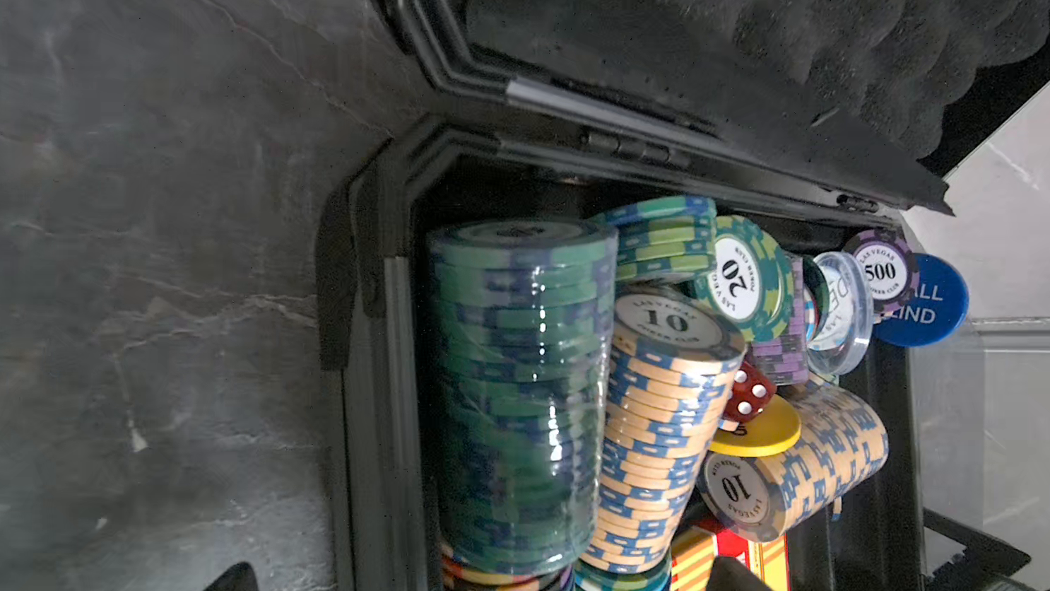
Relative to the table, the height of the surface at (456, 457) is 4.6 centimetres.
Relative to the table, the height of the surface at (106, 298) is 0.0 centimetres.
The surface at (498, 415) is 5.7 centimetres above the table.
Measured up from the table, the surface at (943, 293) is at 6.8 centimetres.
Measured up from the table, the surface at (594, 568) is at 3.4 centimetres.
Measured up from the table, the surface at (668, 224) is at 5.9 centimetres.
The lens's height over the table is 12.8 centimetres.
